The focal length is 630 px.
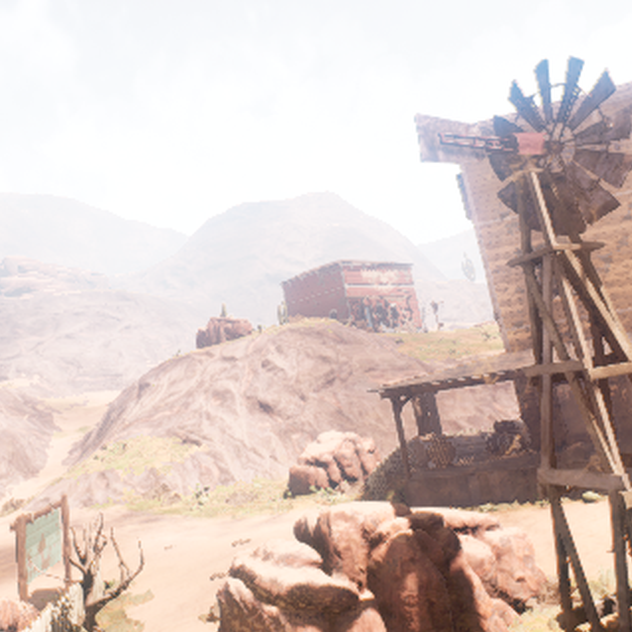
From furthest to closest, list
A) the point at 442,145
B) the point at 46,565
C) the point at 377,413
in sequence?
the point at 377,413, the point at 46,565, the point at 442,145

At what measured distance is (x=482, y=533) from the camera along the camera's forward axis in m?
11.8

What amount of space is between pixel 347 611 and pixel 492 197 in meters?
17.7

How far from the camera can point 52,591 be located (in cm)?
1748

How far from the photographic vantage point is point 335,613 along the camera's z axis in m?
10.2

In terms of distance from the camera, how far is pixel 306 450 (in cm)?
2818

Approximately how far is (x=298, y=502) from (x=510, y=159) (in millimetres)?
18404

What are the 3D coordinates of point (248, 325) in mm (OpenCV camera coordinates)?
(-5051, 432, 46916)

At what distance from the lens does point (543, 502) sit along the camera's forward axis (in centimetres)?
1943

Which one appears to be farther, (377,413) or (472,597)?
(377,413)

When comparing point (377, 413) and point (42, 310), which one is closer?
point (377, 413)

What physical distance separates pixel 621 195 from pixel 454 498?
477 inches

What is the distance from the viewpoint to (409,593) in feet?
33.3

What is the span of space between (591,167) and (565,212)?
0.77 meters

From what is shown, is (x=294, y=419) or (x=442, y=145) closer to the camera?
(x=442, y=145)

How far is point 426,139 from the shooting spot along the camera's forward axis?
899 centimetres

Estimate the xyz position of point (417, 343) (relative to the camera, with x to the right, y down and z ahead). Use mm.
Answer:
(7239, 1637, 48232)

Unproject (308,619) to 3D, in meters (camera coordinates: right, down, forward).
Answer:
(-0.17, 4.12, 9.79)

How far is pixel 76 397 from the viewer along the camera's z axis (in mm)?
64127

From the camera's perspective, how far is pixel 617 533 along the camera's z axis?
8.50 m

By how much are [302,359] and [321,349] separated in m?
1.36

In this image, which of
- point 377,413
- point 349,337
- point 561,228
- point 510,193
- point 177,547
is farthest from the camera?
point 349,337

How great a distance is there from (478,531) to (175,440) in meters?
26.3
